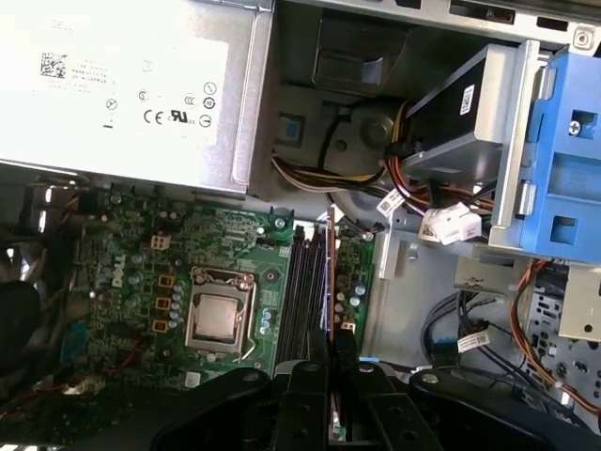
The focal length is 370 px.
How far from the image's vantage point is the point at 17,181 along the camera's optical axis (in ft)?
0.70

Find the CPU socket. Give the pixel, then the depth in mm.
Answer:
(219,317), 298 mm

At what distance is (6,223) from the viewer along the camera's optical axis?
0.21 meters

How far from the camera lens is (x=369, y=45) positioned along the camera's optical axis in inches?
6.15

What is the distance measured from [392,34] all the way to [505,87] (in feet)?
0.18

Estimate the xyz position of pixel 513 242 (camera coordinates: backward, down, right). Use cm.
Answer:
(-15.9, 0.6, 9.2)

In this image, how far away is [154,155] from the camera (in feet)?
0.51

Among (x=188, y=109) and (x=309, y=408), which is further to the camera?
(x=188, y=109)

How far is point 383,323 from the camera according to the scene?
0.33 m

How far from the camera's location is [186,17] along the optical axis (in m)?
0.15

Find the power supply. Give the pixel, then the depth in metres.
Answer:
[122, 85], 0.152 metres

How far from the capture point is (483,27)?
0.15 m

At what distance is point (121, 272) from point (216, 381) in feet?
0.75

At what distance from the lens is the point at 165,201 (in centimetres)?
29.7

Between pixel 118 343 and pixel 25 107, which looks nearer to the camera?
pixel 25 107

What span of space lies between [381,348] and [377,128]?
0.624ft

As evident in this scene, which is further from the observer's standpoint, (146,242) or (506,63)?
(146,242)

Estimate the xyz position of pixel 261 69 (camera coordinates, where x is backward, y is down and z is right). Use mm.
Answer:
(-154, -67, -17)
